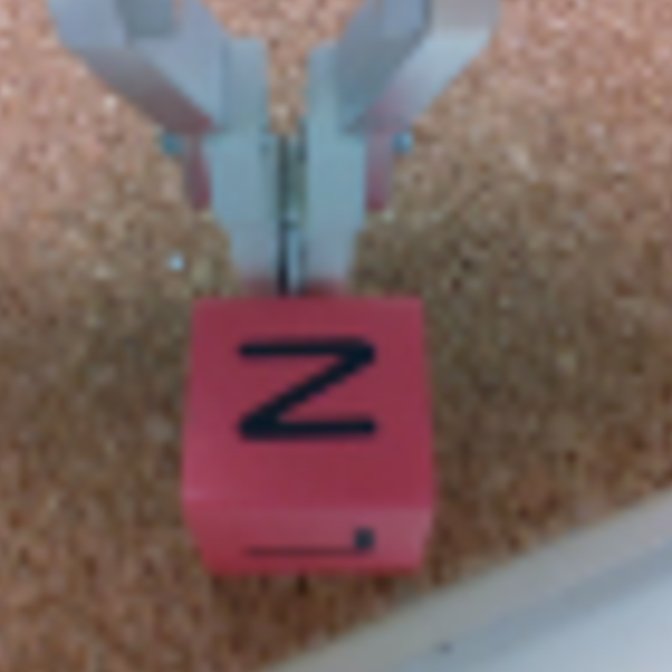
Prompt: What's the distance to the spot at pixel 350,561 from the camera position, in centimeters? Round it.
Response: Roughly 16 centimeters from the viewpoint.

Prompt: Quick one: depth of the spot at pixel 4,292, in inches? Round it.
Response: Estimated at 8 inches.

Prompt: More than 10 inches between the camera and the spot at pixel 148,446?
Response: no

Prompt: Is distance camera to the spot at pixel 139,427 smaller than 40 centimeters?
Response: yes

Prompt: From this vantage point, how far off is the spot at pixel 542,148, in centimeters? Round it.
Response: I'd estimate 21 centimeters.

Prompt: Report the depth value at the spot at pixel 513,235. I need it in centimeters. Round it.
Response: Close to 20 centimeters.

